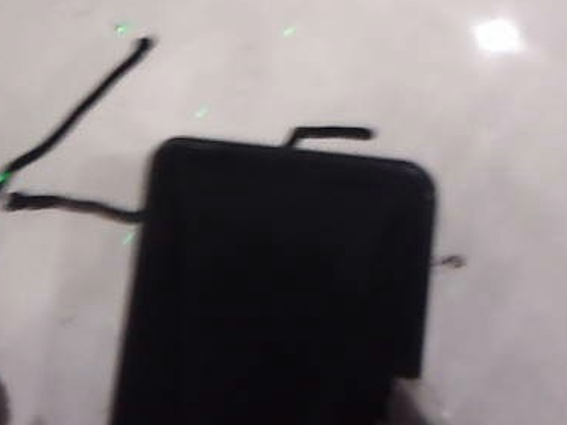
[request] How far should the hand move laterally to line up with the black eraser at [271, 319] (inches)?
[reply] right: 0.4 inches
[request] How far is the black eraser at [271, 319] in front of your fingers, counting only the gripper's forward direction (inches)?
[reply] 1.2 inches
